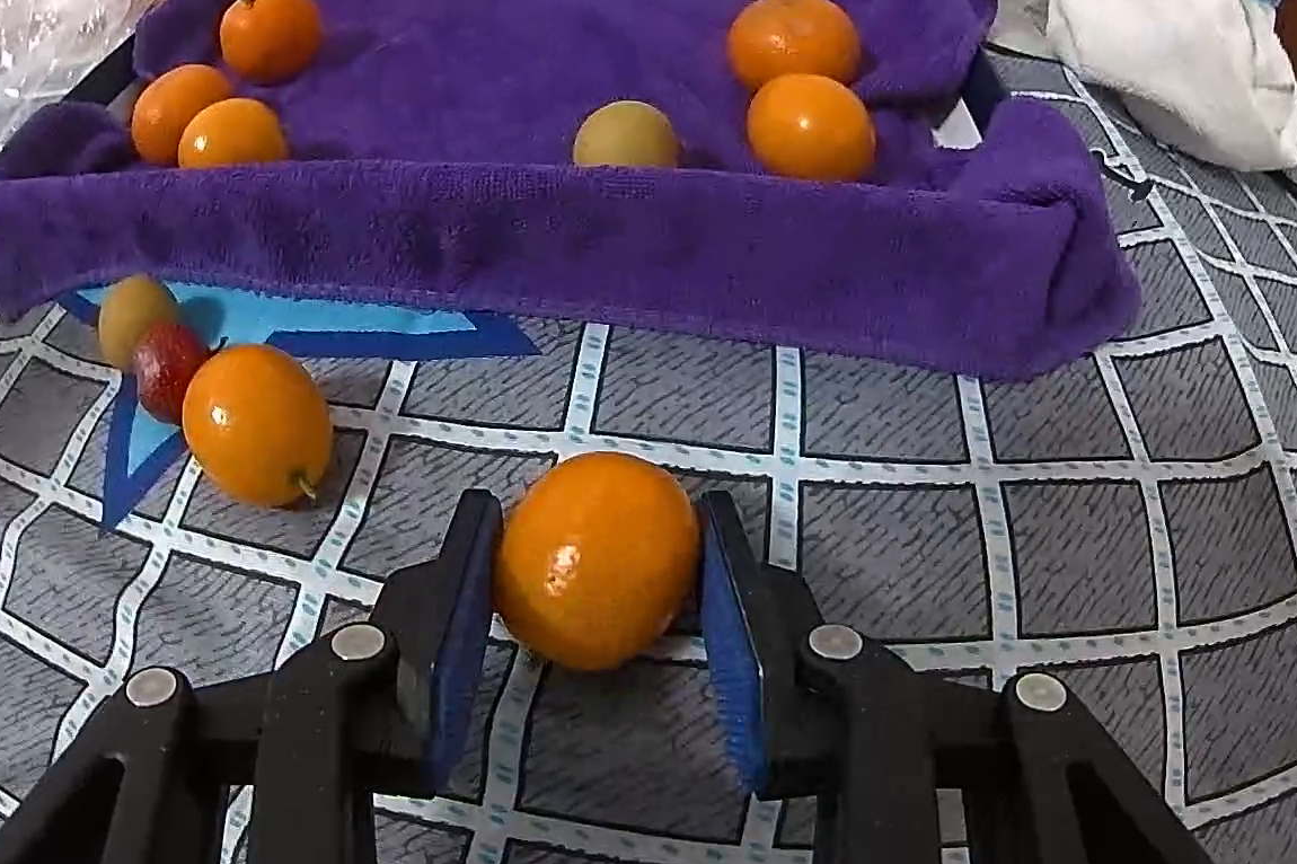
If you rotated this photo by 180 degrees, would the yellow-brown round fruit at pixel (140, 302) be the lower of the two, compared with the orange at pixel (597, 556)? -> Yes
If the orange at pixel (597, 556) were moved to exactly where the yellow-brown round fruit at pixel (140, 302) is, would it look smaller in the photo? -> Yes
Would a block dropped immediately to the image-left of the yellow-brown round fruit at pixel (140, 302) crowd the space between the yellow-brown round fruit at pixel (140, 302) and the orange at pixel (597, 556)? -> No
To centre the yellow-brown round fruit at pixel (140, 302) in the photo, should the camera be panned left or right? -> Left
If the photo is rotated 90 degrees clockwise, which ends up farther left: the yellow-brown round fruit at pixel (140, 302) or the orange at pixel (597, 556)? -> The orange
